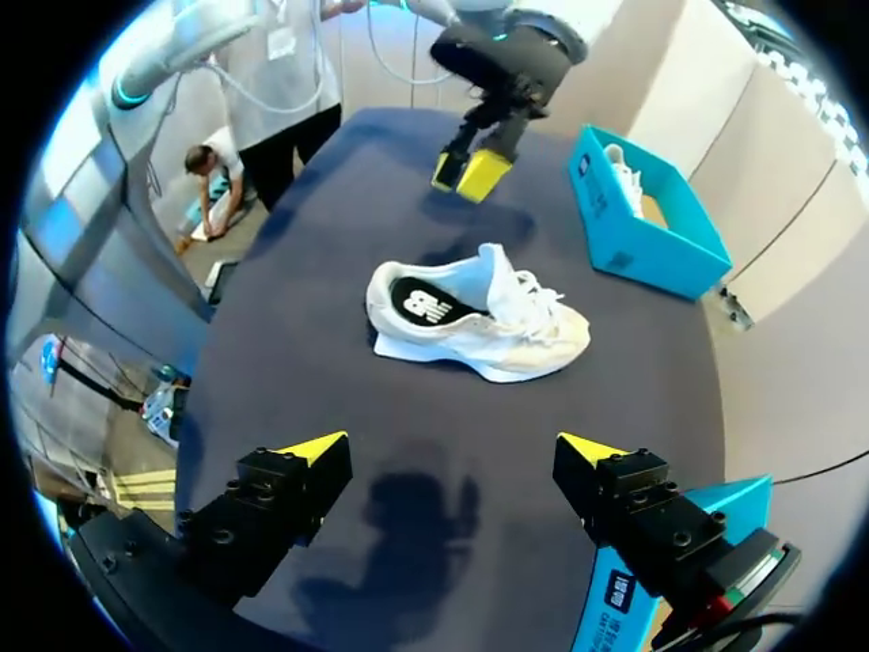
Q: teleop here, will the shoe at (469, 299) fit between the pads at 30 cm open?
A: Yes.
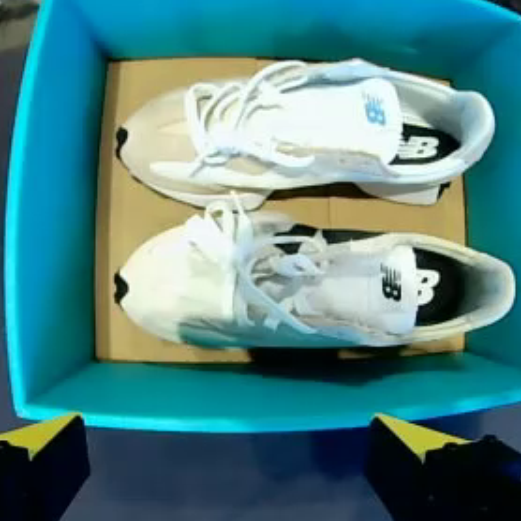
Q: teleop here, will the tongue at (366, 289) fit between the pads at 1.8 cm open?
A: No.
